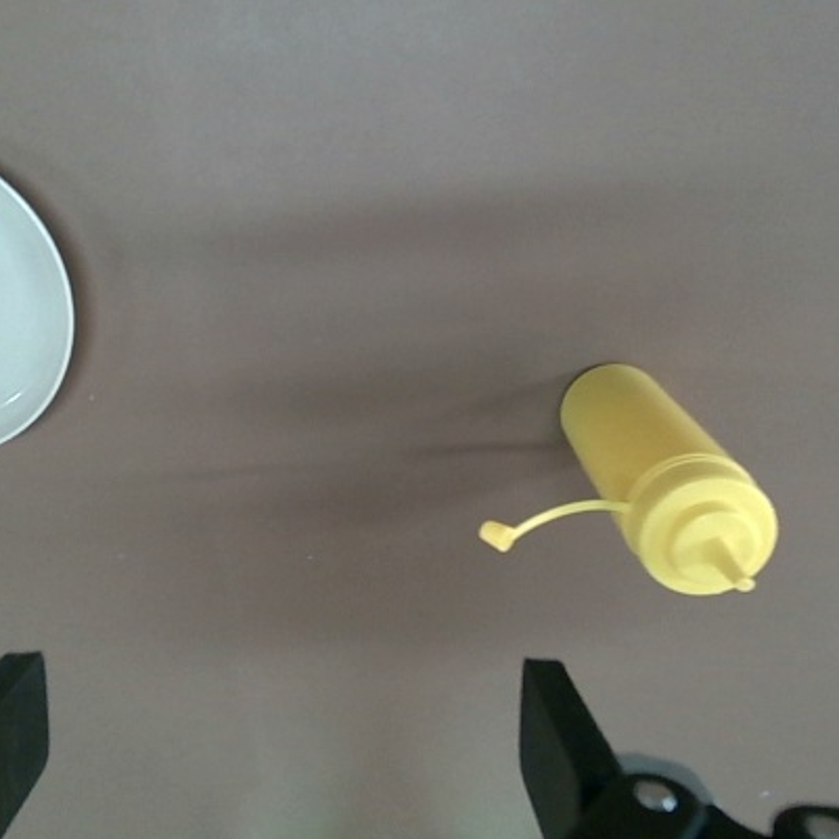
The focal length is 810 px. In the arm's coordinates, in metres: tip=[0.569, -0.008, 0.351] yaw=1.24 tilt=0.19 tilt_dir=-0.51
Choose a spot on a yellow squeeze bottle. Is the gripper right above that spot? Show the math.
Yellow squeeze bottle: pixel (695, 515)
Spot straight below the gripper: (339, 311)
Offset right in the image ≈ 0.160 m
Offset up in the image ≈ -0.056 m
Image right, in the arm's axes = (cos(yaw), sin(yaw)) = (cos(1.24), sin(1.24)) = (0.325, 0.946)
Image up, in the arm's axes = (-sin(yaw), cos(yaw)) = (-0.946, 0.325)
Move = offset right × image right + offset up × image up = 0.160 × (0.325, 0.946) + (-0.056) × (-0.946, 0.325) = (0.105, 0.133) m
Goal = tip + move = (0.569, -0.008) + (0.105, 0.133) = (0.674, 0.125) m
Length of the move = √(0.105² + 0.133²) = 0.169 m
Lined up (within 0.02 m)? 0.169 ≥ 0.02, so no
